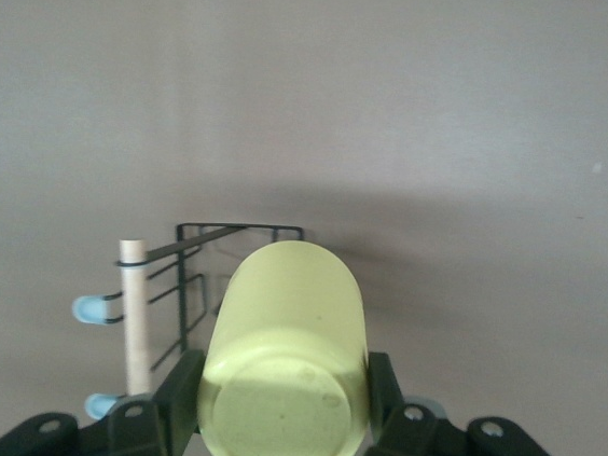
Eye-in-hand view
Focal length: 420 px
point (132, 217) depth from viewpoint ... 451 mm
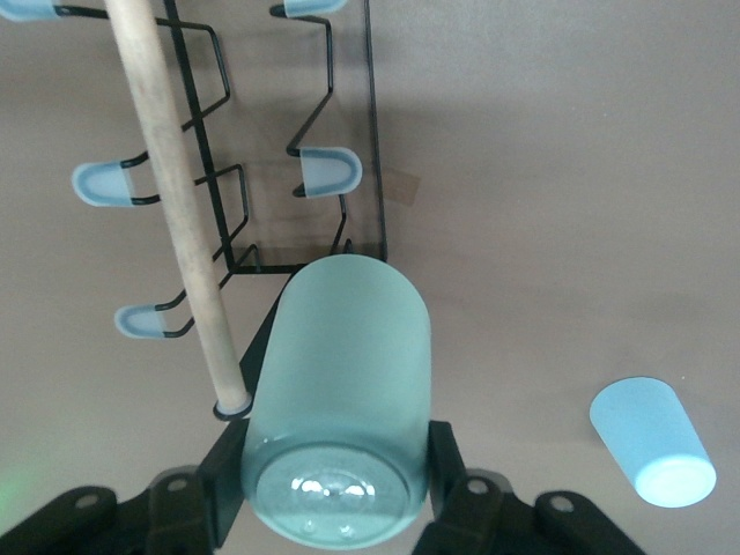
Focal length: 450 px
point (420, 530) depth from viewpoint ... 518 mm
